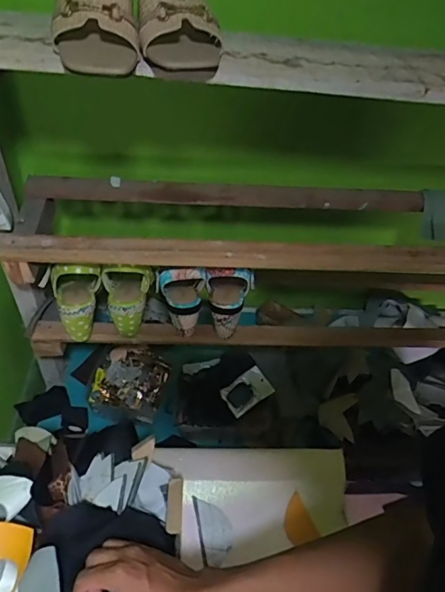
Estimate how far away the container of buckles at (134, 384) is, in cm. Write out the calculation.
Edge pixels: (93, 373), (163, 391)
True size across the line of sight ~ 15.7 cm
Apparent size = sqrt((163 - 93)**2 + (391 - 373)**2) = 72 px
Focal length ~ 460 px
Depth = focal length * true size / apparent size = 460 * 15.7 / 72 = 100.3 cm
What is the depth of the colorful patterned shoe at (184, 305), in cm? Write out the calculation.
Edge pixels: (183, 268), (184, 336)
True size across the line of sight ~ 11.7 cm
Apparent size = sqrt((184 - 183)**2 + (336 - 268)**2) = 68 px
Depth = focal length * true size / apparent size = 460 * 11.7 / 68 = 79.1 cm
